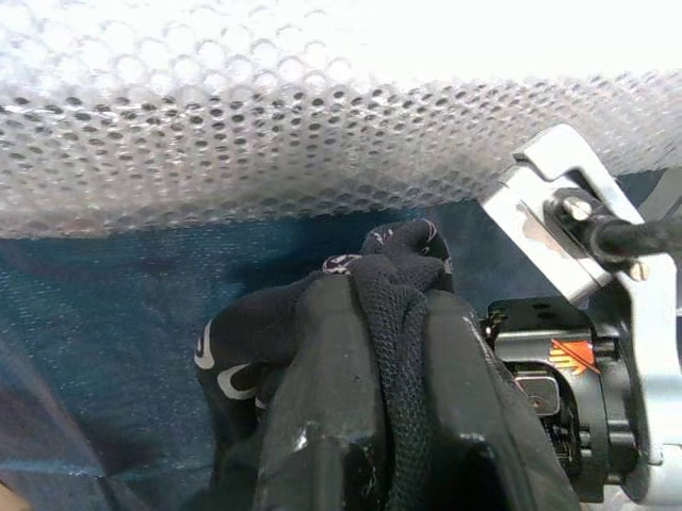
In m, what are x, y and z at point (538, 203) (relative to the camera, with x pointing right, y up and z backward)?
(0.049, 0.013, -0.109)

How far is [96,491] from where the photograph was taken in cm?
31.0

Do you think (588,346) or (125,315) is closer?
(588,346)

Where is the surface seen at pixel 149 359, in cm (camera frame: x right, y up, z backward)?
(-11.2, -6.0, -24.8)

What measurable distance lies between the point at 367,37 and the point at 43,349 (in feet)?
0.74

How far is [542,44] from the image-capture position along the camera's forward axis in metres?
0.17

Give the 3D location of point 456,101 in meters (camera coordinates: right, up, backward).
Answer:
(0.046, 0.064, -0.177)

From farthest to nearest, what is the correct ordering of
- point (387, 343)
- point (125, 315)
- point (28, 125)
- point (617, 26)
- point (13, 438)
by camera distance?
point (13, 438), point (125, 315), point (617, 26), point (28, 125), point (387, 343)

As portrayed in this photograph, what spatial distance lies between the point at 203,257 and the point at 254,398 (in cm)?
10.2

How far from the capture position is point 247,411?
13.9 centimetres

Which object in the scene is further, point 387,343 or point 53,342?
point 53,342

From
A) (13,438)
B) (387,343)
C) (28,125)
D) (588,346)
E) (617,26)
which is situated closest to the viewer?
(387,343)

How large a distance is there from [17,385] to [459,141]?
0.899ft

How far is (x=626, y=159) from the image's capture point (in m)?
0.26

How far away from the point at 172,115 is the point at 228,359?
8.8cm

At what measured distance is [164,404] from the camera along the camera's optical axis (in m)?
0.27

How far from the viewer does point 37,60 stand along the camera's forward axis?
13.0 centimetres

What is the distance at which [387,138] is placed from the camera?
0.18 meters

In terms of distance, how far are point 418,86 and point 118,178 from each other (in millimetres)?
122

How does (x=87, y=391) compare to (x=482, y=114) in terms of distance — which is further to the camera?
(x=87, y=391)

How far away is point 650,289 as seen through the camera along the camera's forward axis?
0.326ft

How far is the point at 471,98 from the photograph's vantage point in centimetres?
17.9
